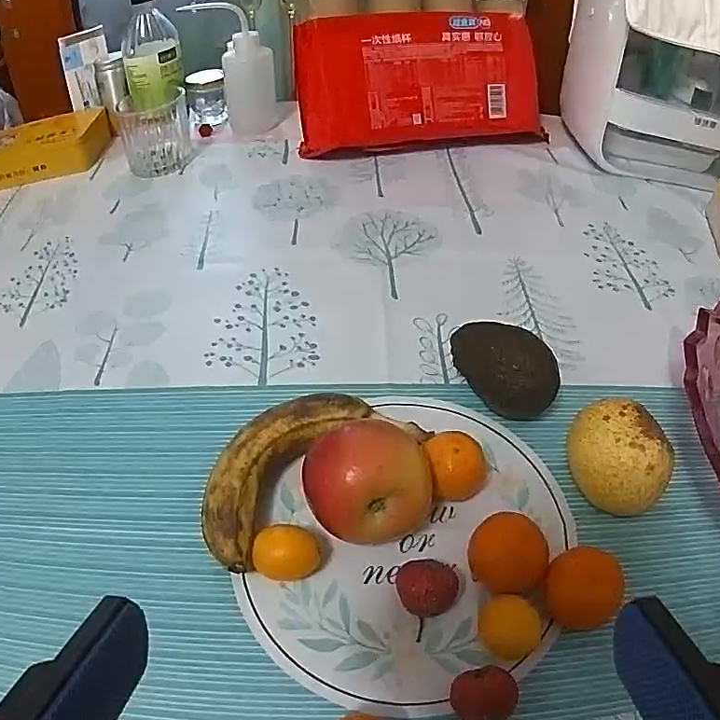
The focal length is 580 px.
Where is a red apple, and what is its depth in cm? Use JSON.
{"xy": [366, 477], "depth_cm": 29.2}
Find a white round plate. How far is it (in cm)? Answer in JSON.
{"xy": [339, 628], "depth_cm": 29.9}
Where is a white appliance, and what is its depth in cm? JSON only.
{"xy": [686, 56], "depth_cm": 45.2}
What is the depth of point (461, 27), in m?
0.50
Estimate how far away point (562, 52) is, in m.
0.61
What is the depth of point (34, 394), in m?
0.38
